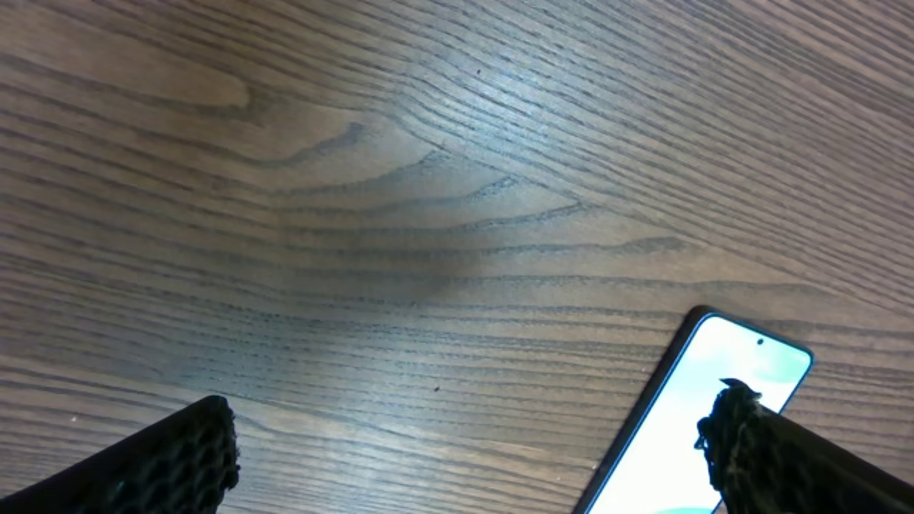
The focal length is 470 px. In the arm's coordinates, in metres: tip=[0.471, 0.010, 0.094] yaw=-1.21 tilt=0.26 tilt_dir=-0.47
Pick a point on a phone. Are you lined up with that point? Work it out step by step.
Phone: pixel (651, 480)
Spot straight below the gripper: (410, 271)
Gap right in the image ≈ 0.123 m
Gap up in the image ≈ -0.119 m
Image right, in the arm's axes = (cos(yaw), sin(yaw)) = (cos(-1.21), sin(-1.21)) = (0.353, -0.936)
Image up, in the arm's axes = (-sin(yaw), cos(yaw)) = (0.936, 0.353)
Move = gap right × image right + gap up × image up = 0.123 × (0.353, -0.936) + (-0.119) × (0.936, 0.353) = (-0.068, -0.157) m
New position = tip + move = (0.471, 0.010) + (-0.068, -0.157) = (0.403, -0.147) m
Length of the move = √((-0.068)² + (-0.157)²) = 0.171 m
Lined up (within 0.02 m)? 0.171 ≥ 0.02, so no
